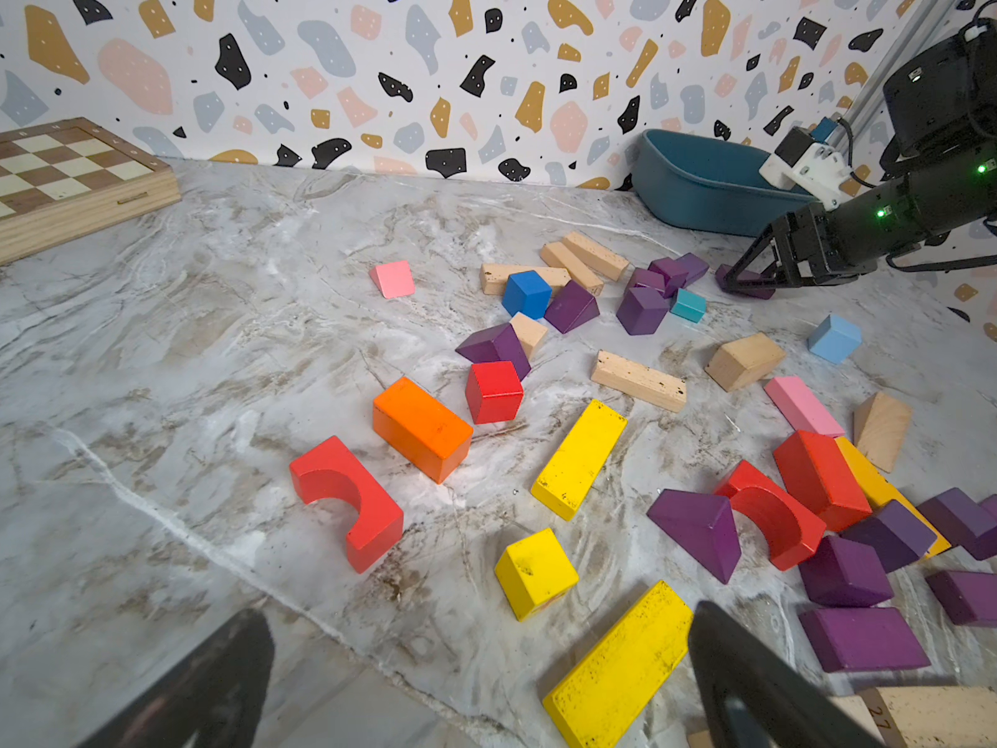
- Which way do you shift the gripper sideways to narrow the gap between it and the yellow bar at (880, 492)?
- Right
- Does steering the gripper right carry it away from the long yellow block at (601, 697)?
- No
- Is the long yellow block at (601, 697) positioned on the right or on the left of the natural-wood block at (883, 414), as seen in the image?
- Left
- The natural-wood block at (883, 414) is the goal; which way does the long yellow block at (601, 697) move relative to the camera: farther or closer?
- Farther
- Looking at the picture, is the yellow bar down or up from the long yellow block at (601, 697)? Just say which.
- Up
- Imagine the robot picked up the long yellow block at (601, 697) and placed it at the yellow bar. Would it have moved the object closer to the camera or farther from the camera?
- Farther
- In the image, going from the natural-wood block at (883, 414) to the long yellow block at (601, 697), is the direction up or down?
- Down
